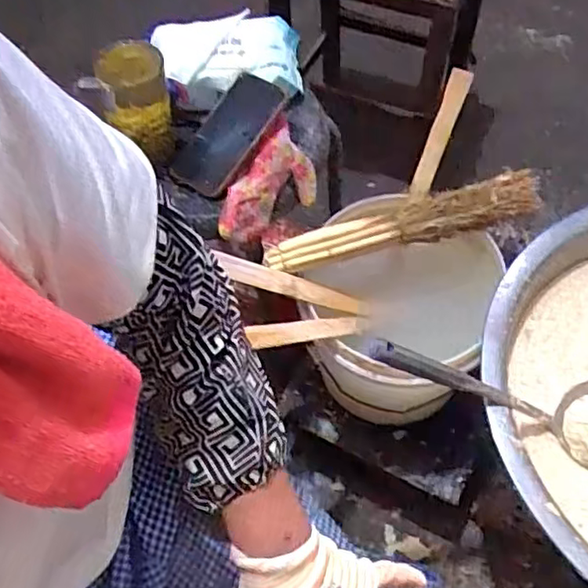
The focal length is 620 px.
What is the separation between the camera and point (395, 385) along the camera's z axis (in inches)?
28.59

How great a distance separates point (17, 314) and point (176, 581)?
32.8 cm

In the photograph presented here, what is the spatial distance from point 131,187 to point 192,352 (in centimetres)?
13.2

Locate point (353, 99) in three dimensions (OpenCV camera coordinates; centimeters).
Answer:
(11.8, -38.1, 121.8)

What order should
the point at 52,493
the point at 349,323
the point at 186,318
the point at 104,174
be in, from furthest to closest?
the point at 349,323 > the point at 186,318 > the point at 104,174 > the point at 52,493

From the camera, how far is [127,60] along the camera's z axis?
71.3cm

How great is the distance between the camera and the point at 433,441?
2.938 feet

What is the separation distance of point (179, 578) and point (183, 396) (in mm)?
166

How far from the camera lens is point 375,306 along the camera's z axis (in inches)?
32.69

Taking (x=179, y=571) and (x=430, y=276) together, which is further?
(x=430, y=276)

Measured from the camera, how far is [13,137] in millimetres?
262

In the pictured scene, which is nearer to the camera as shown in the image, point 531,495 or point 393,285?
point 531,495

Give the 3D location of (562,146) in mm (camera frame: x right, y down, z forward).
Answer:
(614, -338, 1420)

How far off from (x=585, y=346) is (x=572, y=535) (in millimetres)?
253

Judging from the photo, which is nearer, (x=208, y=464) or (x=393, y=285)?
(x=208, y=464)

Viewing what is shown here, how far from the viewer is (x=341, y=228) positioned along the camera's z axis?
76.9 centimetres

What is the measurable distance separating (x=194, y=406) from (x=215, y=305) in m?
0.072

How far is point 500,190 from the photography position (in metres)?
0.771

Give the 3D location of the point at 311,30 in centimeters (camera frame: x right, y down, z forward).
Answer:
(3.8, -56.3, 132.3)

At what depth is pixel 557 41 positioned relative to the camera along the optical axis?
1464 mm

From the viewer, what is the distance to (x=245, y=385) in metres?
0.431

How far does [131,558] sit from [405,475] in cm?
49.8

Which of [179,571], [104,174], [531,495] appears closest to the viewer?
[104,174]
